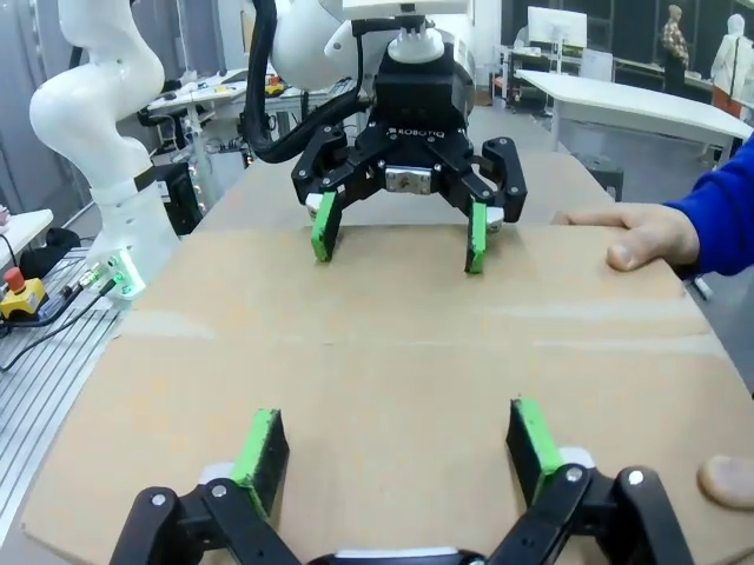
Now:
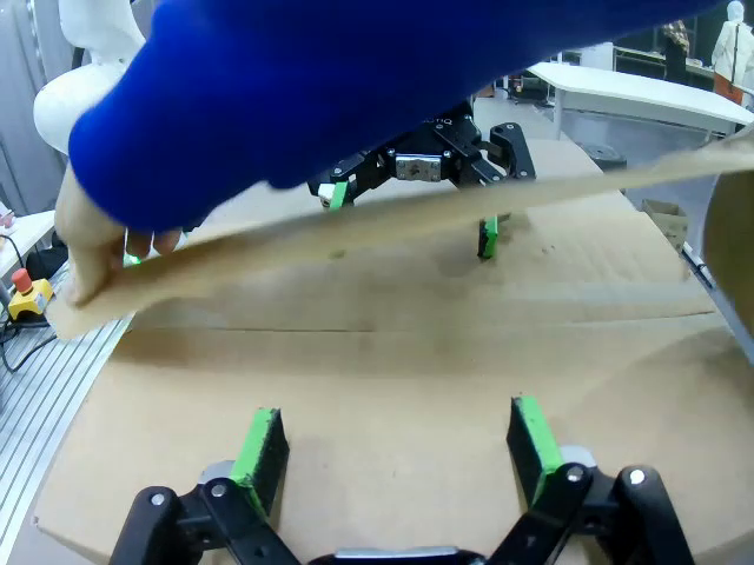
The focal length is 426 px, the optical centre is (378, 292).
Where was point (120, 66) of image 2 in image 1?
[118, 67]
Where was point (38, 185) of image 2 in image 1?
[34, 184]
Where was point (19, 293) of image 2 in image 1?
[12, 292]
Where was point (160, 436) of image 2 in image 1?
[149, 442]
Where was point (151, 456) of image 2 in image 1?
[139, 462]
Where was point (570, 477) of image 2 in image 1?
on the gripper
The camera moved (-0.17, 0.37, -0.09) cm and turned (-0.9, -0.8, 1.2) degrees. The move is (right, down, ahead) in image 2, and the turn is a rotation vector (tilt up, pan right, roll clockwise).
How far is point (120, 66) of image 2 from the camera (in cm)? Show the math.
In image 1: (118, 67)
Lens distortion: too large to triangulate
Depth by eye ~ 45.9 cm
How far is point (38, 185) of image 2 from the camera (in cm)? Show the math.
In image 1: (34, 184)
Lens distortion: too large to triangulate
Depth by eye ~ 257.9 cm
